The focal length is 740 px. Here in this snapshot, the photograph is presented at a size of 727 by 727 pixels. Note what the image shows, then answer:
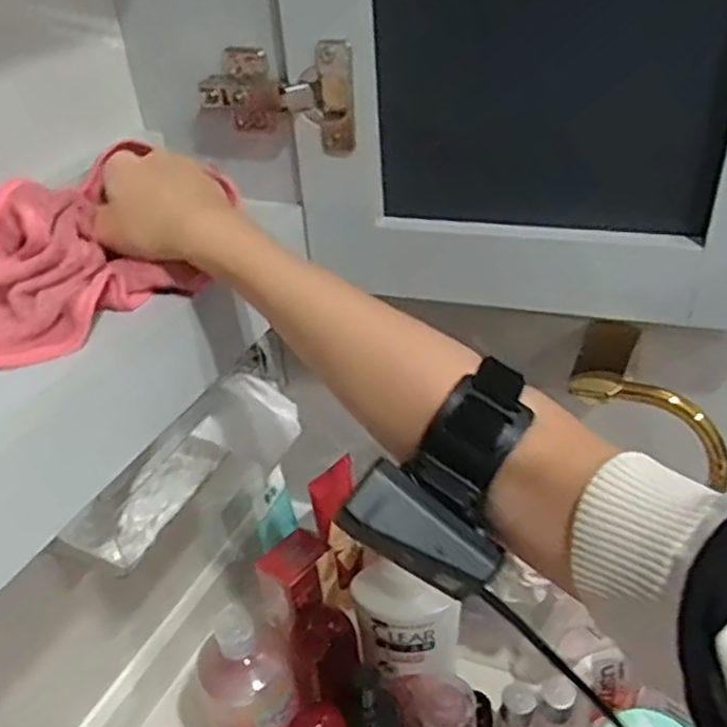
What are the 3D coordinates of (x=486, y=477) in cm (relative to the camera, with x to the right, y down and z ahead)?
(5.2, 5.0, 31.5)

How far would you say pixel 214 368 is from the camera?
17.29 inches

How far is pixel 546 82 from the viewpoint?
51.2cm

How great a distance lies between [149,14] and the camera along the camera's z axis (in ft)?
1.62

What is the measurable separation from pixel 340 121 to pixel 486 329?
0.559ft

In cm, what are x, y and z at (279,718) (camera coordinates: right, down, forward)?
(-6.0, 25.6, 50.9)

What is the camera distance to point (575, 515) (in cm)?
28.2

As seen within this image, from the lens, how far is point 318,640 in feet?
1.69

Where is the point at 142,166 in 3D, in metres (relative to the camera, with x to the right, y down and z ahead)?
(-0.123, -0.108, 0.415)

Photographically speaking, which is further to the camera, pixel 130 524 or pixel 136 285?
pixel 130 524

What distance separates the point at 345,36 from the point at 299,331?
19.0 centimetres

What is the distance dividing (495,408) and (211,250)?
0.537 feet

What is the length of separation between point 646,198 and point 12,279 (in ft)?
1.27

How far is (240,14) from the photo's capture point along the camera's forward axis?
18.23 inches

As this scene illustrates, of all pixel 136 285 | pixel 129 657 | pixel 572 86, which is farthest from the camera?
pixel 129 657

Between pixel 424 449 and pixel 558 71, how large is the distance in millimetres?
303

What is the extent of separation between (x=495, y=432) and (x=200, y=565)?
1.483 feet

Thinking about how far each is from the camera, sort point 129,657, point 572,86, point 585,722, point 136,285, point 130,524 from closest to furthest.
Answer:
1. point 136,285
2. point 130,524
3. point 572,86
4. point 585,722
5. point 129,657

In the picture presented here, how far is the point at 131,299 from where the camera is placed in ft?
1.31

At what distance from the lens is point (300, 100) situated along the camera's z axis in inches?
18.60

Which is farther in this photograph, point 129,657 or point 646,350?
point 129,657

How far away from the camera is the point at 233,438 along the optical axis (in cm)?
52.0

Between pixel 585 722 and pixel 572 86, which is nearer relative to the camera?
pixel 572 86
